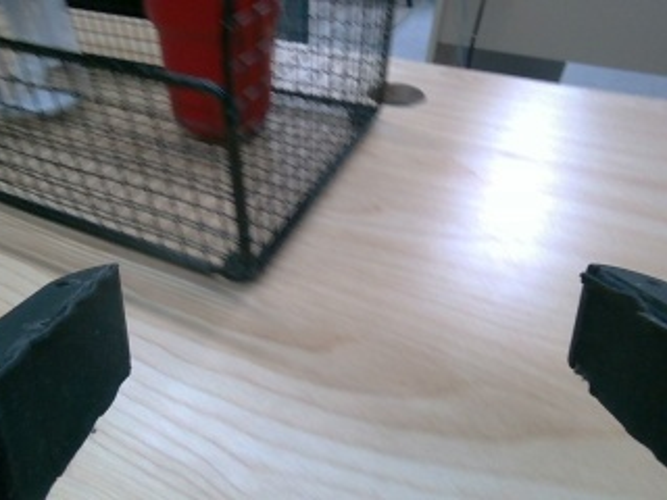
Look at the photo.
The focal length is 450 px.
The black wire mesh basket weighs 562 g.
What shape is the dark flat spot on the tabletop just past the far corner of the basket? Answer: Round
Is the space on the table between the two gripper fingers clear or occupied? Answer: Clear
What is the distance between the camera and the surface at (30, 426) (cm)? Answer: 5.8 cm.
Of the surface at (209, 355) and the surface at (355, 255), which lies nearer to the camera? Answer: The surface at (209, 355).
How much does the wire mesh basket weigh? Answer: The wire mesh basket weighs 562 g.
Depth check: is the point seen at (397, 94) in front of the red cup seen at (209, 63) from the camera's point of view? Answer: Nope.
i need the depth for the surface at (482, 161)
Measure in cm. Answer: 31.1 cm.
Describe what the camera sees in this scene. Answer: A light wood-grain tabletop fills most of the view, with a bright reflection on its right side. A black wire mesh basket stands at the upper left, with a red container and a whitish object seen in or behind it. Two dark gripper fingers show at the left and right edges.
